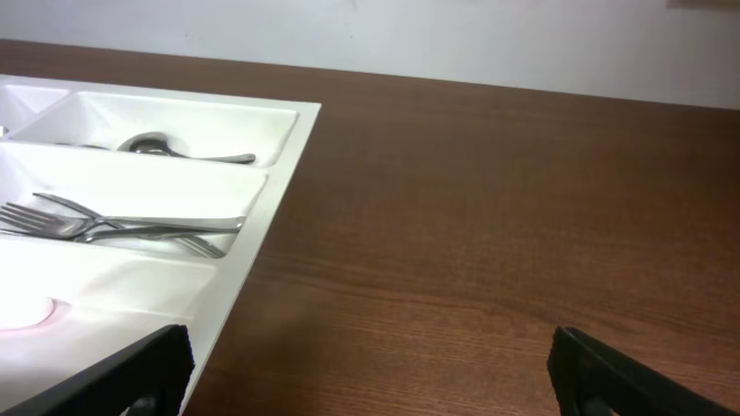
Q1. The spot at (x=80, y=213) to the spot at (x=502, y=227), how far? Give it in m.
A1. Roughly 0.375 meters.

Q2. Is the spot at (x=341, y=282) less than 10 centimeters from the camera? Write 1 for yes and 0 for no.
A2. 0

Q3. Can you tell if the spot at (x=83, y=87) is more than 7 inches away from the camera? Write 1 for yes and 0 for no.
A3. 1

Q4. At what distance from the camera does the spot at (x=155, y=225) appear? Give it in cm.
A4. Roughly 31.3 centimeters.

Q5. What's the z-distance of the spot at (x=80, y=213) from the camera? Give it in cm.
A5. Roughly 32.5 centimeters.

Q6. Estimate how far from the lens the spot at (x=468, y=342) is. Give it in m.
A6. Roughly 0.255 meters.

